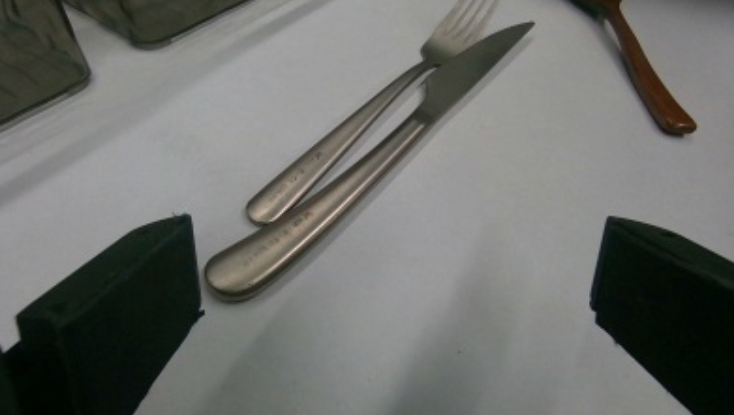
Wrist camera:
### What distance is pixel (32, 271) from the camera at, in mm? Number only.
120

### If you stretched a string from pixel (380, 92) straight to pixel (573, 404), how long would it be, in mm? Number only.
144

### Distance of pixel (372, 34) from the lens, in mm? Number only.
225

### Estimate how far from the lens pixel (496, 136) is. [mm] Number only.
190

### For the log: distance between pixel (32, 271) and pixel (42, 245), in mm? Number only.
9

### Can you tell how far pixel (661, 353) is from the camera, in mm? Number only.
72

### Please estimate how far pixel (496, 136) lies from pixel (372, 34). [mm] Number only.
91

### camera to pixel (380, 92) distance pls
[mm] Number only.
192

